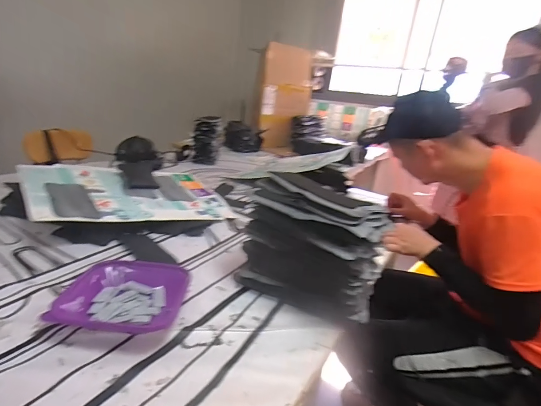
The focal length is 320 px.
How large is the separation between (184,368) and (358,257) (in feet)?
0.956

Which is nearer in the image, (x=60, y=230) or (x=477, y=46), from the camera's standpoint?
(x=60, y=230)

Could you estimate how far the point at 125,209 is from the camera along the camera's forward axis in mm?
773

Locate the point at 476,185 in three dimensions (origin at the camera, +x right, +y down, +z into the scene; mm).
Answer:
(509, -43, 866)

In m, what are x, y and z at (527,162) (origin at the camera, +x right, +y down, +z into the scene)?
(0.552, -0.088, 0.764)

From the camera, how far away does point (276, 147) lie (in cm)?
219.8

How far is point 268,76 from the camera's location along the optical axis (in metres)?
1.965

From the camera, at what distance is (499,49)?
2201mm

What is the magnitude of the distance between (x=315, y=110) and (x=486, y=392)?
237.9cm

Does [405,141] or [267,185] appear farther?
[405,141]

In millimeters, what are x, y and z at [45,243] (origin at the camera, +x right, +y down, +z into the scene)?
(-523, 94, 706)

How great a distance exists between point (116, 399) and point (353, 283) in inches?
14.32

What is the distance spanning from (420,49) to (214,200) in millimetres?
2152

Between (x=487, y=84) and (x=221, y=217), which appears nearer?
(x=221, y=217)

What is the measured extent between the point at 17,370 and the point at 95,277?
0.174m

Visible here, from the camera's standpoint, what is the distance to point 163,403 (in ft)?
1.265

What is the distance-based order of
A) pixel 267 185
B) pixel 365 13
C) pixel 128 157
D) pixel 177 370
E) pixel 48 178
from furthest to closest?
pixel 365 13, pixel 128 157, pixel 48 178, pixel 267 185, pixel 177 370

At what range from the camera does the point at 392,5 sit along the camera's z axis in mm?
2404

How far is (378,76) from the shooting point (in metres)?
2.672

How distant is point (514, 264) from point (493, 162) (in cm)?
25.1

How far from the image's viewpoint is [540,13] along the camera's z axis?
2.035 m

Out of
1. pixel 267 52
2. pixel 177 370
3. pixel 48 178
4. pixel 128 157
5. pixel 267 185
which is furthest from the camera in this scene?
pixel 267 52

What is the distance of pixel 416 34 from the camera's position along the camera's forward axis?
7.858 ft
